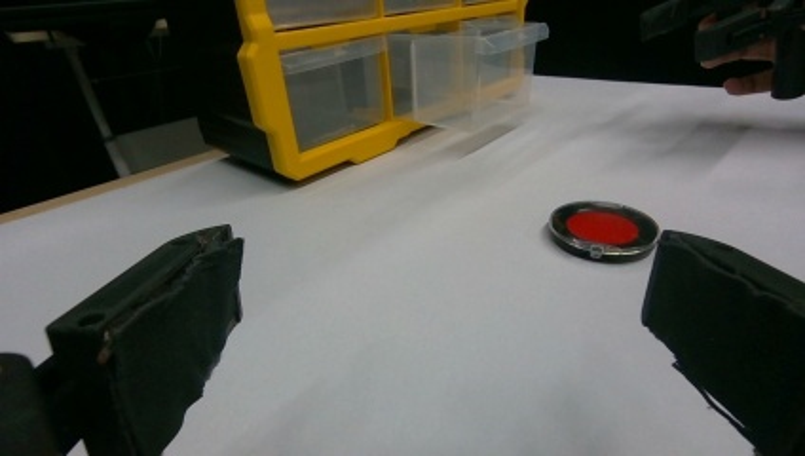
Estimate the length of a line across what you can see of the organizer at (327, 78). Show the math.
Real size ≈ 31.5 cm
Edges: (200, 90), (526, 90)
Size in the image = 526 - 200 = 326 px
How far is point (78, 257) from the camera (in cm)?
27.3
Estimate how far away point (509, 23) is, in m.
0.509
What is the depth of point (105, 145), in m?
1.404
